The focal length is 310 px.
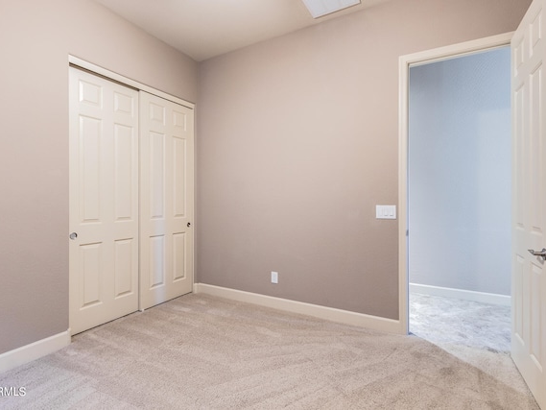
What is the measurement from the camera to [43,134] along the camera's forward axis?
7.57 ft

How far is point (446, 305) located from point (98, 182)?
386cm

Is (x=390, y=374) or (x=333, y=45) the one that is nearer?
(x=390, y=374)

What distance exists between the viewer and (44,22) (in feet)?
7.57

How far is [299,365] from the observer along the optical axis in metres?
2.19

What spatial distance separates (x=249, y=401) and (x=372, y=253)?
165 centimetres

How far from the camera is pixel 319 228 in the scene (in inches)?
123

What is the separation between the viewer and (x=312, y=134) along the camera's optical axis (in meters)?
3.13

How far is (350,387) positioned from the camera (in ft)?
6.35

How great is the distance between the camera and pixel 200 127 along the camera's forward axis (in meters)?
3.90

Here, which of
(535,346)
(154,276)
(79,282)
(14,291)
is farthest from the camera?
(154,276)

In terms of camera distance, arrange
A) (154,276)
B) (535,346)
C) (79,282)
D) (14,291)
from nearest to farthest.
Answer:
(535,346), (14,291), (79,282), (154,276)

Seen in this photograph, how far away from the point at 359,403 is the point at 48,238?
246 cm

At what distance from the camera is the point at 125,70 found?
2964 millimetres

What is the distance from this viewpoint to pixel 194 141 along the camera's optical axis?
390cm

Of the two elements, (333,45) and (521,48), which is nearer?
(521,48)

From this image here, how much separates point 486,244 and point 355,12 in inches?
114

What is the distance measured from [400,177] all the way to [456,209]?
1.55 meters

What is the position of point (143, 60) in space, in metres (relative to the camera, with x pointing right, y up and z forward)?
(-1.33, 1.48, 3.15)

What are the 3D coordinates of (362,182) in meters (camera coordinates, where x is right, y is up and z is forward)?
(0.82, 0.21, 2.89)

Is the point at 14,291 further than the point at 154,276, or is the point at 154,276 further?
the point at 154,276

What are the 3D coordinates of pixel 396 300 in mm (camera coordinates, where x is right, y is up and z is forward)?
(1087, -835, 2752)

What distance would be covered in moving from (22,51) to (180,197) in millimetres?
1958
